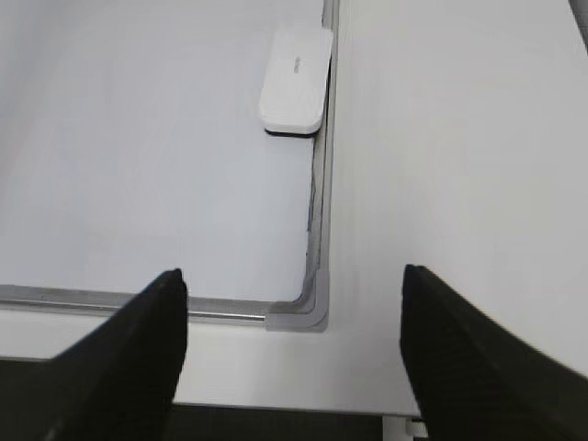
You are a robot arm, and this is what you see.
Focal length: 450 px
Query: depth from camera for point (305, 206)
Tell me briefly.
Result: In camera coordinates, point (305, 206) has a depth of 394 millimeters.
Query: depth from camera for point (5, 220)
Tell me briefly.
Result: In camera coordinates, point (5, 220) has a depth of 398 millimeters.
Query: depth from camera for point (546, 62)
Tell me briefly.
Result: In camera coordinates, point (546, 62) has a depth of 477 millimeters.
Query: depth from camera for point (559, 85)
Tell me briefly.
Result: In camera coordinates, point (559, 85) has a depth of 460 millimeters.
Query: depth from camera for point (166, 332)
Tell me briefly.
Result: In camera coordinates, point (166, 332) has a depth of 102 millimeters.
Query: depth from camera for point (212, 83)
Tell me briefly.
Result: In camera coordinates, point (212, 83) has a depth of 474 millimeters.
